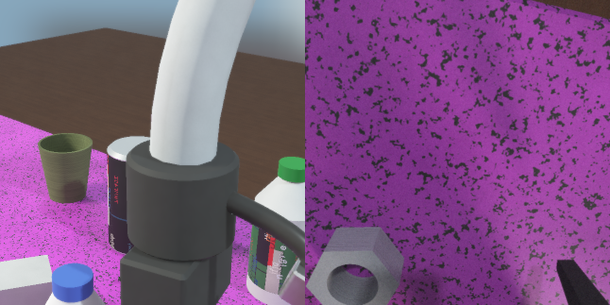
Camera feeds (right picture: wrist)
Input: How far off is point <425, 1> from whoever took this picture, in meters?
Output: 0.119
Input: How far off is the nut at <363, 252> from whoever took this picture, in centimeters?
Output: 13.2
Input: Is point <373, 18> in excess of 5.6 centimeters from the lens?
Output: yes
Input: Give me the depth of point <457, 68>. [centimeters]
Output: 12.6
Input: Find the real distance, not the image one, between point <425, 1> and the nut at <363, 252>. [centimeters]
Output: 9.4
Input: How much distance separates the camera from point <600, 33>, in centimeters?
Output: 12.4
